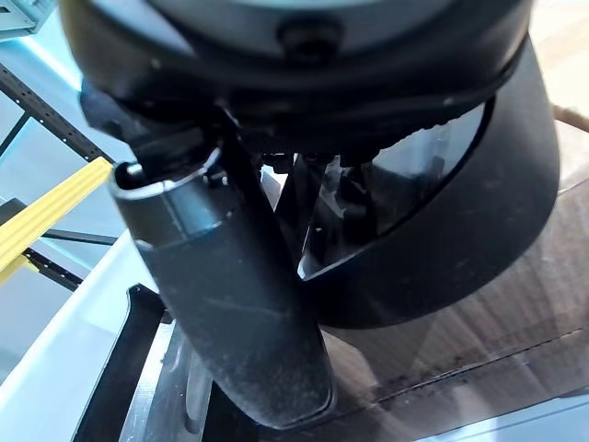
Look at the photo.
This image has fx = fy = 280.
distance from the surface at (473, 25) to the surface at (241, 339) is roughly 8.0 cm
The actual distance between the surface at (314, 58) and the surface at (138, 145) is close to 4.1 cm.
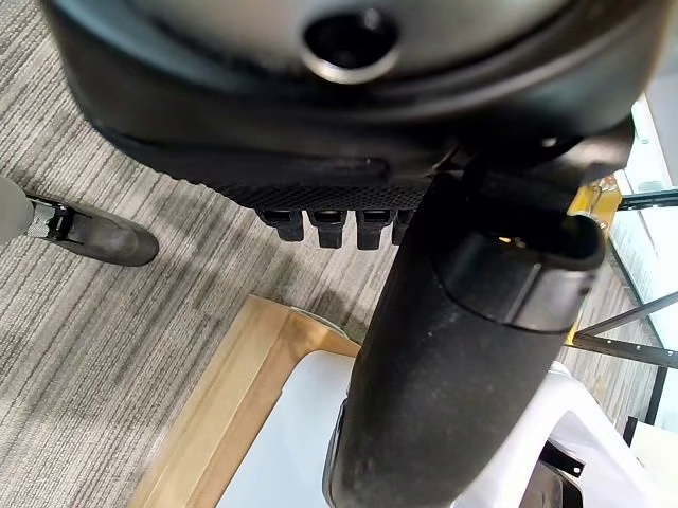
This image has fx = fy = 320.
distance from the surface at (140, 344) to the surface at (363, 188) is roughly 50.8 cm
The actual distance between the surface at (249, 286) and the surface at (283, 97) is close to 51.9 cm.
